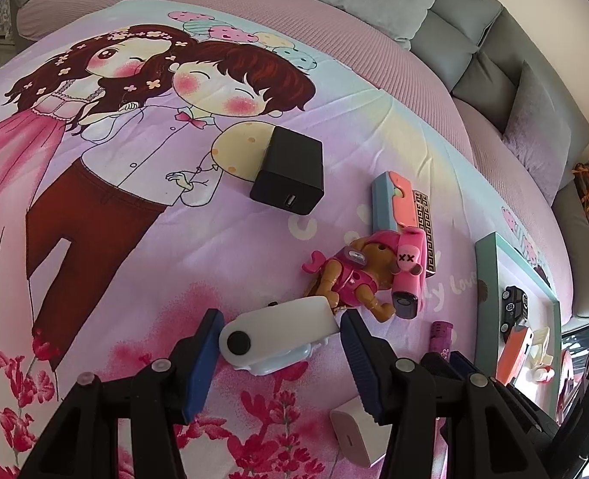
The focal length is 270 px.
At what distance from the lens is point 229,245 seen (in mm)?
149

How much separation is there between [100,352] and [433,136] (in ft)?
1.419

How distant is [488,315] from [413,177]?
161mm

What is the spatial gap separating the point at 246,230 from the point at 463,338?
21.1cm

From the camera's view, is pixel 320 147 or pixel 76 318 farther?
pixel 320 147

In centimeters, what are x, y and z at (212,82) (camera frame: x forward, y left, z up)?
(19.9, 7.1, 14.2)

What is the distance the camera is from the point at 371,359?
8.0 centimetres

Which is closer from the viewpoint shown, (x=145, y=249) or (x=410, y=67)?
(x=145, y=249)

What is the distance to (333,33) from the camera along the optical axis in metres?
0.398

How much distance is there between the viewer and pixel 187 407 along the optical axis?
2.35 inches

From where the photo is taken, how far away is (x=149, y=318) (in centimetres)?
11.4

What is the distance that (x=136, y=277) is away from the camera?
0.392ft

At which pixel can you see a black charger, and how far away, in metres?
(288, 172), 0.155 metres

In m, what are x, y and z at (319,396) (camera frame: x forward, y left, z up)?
(0.132, -0.015, -0.089)

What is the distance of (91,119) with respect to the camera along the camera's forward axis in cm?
14.2

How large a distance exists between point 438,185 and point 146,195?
291 mm

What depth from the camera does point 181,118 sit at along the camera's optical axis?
17.5 centimetres
